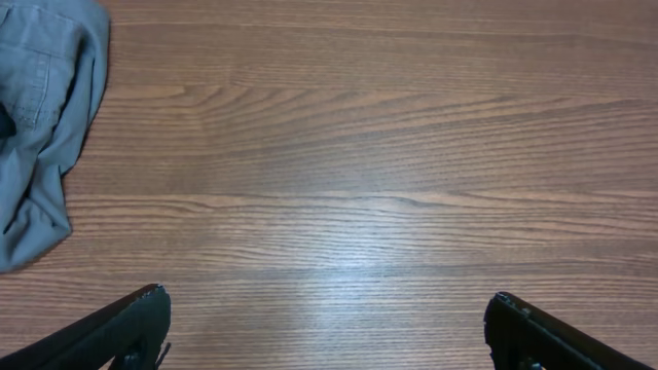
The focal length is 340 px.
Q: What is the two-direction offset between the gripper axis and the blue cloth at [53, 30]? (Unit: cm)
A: left 25.0 centimetres, up 6.7 centimetres
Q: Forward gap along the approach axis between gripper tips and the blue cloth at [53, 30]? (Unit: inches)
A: 10.2 inches
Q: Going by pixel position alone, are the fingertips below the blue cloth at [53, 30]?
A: yes
